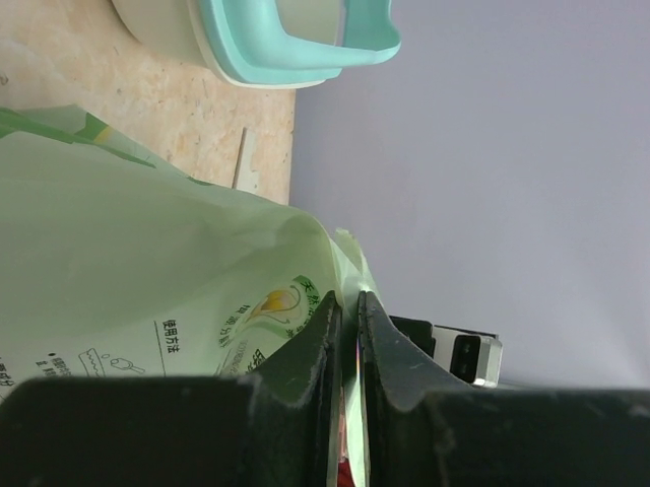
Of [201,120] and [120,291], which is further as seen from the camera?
[201,120]

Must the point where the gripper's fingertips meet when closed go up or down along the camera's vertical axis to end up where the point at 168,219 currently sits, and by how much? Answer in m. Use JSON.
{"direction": "up", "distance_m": 0.028}

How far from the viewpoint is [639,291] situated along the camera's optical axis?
886 millimetres

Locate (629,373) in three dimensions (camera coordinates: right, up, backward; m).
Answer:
(0.696, -0.299, -0.955)

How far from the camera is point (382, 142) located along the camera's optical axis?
0.904m

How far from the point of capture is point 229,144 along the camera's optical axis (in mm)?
591

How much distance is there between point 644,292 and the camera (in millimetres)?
884

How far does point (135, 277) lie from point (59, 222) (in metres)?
0.032

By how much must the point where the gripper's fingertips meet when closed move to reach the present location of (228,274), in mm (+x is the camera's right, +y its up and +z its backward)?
(-43, 8, -8)

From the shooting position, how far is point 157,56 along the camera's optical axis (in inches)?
16.02

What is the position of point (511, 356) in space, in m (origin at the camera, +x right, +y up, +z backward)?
(0.436, -0.265, -0.998)

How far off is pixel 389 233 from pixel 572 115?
1.407 ft

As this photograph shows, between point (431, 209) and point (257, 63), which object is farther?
point (431, 209)

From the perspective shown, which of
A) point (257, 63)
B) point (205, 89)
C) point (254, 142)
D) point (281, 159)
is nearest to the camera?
point (257, 63)

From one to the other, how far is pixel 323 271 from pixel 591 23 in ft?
2.861

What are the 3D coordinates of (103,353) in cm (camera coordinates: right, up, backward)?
(-7.7, -3.8, -15.7)

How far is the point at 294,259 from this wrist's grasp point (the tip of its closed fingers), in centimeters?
2.4

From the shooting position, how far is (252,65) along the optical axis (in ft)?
1.132

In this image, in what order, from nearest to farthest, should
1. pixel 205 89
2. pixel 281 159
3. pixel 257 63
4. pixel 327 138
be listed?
pixel 257 63 < pixel 205 89 < pixel 281 159 < pixel 327 138

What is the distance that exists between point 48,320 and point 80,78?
0.239 m

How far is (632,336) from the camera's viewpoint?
0.922 meters

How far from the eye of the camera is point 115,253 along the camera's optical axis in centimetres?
15.3

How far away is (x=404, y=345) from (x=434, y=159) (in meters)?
0.845

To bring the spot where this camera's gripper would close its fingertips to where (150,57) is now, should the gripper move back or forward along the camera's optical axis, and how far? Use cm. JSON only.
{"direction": "forward", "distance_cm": 24.7}

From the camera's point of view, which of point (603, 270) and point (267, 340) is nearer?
point (267, 340)

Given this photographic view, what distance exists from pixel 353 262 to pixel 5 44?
0.257 meters

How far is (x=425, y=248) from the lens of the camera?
3.141ft
